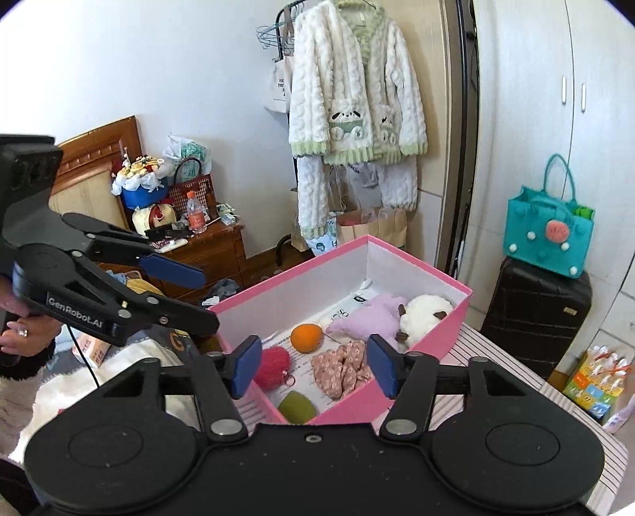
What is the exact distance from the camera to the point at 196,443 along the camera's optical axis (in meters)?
0.048

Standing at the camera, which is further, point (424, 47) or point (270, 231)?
point (270, 231)

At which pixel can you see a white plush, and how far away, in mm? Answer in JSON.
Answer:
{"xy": [427, 314], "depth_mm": 365}

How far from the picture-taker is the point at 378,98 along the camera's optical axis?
3.043 feet

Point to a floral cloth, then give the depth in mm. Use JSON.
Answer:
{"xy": [341, 367], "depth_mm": 353}

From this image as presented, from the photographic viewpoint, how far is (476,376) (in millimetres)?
77

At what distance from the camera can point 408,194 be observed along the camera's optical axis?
4.136 ft

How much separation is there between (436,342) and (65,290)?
0.363 meters

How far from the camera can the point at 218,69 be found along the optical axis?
110.2 centimetres

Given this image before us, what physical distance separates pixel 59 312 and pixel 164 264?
0.117 metres

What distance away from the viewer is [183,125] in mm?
1165

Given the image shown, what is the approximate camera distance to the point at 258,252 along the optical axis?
1737 millimetres

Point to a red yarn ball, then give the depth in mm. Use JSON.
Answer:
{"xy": [272, 367], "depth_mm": 372}

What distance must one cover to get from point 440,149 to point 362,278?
908mm

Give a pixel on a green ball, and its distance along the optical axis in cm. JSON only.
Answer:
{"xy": [296, 409], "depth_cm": 32.4}

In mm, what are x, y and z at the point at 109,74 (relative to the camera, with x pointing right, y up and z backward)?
(-886, 882, -831)

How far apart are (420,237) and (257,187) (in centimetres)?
89.3

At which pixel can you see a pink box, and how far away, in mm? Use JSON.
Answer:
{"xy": [302, 274], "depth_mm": 431}

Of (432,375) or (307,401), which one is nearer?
(432,375)

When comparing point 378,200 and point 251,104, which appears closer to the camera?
point 251,104

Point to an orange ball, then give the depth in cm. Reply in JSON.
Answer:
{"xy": [306, 337], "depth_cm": 41.8}

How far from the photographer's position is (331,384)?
34.2 cm

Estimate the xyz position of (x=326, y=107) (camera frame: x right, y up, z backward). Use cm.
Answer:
(4.6, 55.6, -86.5)
